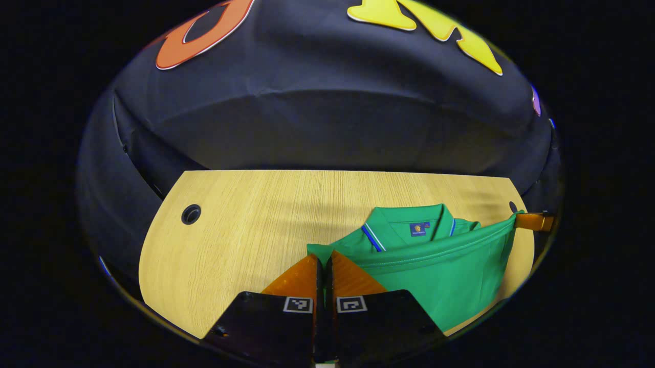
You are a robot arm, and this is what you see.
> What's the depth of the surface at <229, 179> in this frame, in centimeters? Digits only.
33.3
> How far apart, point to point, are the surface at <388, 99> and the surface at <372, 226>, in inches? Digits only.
9.8
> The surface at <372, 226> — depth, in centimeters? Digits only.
24.3
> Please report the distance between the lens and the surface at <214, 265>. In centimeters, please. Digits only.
19.9
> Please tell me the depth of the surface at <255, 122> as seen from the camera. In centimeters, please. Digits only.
26.5
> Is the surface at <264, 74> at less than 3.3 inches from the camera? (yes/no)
No.
